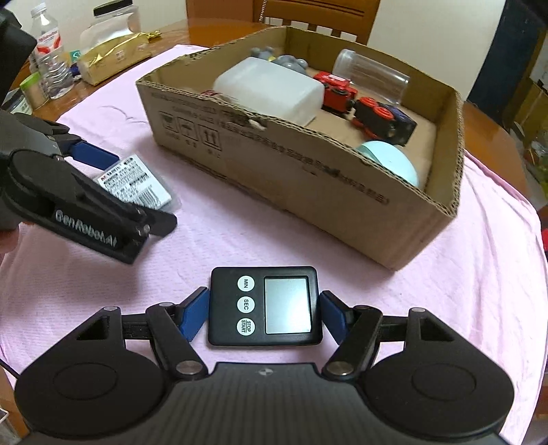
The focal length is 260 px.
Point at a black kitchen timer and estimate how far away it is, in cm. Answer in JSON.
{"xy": [265, 305], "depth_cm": 14.2}
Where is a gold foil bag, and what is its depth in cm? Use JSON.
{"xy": [113, 58], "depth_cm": 31.3}
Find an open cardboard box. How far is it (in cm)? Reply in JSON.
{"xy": [308, 170], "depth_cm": 14.3}
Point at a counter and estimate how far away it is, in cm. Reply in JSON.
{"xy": [219, 30], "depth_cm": 44.9}
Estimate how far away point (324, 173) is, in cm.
13.7
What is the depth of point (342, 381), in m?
0.051
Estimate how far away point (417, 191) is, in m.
0.108
